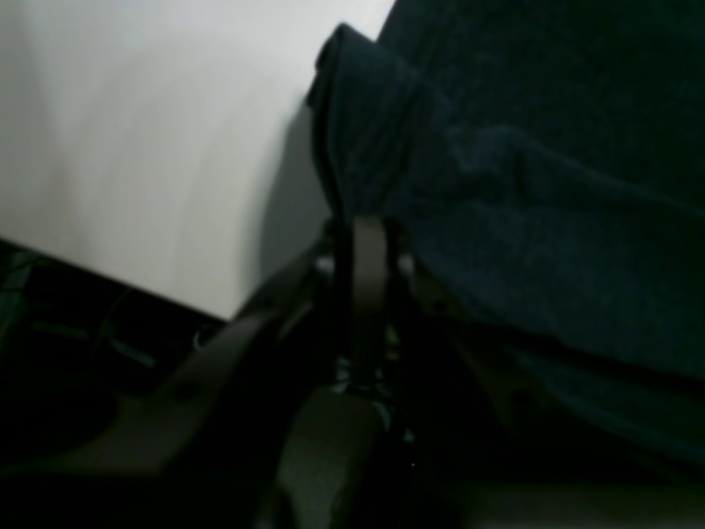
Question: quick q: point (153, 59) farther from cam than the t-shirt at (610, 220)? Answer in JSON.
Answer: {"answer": false}

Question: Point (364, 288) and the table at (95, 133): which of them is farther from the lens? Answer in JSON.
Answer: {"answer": "table at (95, 133)"}

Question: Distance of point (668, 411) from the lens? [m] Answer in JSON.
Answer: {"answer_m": 0.145}

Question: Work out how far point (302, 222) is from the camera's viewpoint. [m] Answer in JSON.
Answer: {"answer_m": 0.131}

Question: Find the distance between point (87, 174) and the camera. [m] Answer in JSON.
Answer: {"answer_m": 0.122}

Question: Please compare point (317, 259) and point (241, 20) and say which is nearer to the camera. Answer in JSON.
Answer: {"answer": "point (317, 259)"}

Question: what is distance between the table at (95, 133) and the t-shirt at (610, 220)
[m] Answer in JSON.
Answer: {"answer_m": 0.179}

